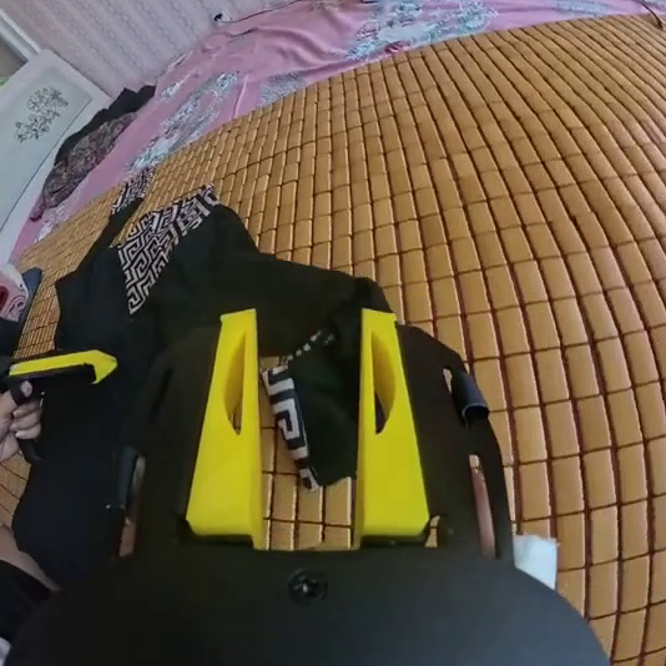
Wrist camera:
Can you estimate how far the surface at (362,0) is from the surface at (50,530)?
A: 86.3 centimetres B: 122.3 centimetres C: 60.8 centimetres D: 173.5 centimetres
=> B: 122.3 centimetres
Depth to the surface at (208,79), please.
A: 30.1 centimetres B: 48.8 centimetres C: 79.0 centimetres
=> C: 79.0 centimetres
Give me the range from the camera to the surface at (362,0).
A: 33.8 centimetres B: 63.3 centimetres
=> B: 63.3 centimetres
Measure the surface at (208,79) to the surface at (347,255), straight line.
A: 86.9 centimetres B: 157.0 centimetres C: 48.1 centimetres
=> A: 86.9 centimetres
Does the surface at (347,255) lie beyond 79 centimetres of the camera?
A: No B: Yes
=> A: No
